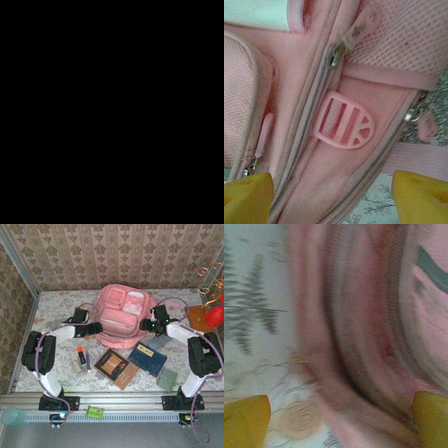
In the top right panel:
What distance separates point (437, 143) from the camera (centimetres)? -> 13.4 centimetres
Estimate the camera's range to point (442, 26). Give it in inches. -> 4.1 inches
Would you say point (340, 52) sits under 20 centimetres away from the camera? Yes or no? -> Yes
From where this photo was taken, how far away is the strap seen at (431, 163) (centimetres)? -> 13.4 centimetres
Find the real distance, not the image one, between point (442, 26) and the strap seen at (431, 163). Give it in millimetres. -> 91 millimetres
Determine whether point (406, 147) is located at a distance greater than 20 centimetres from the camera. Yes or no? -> No
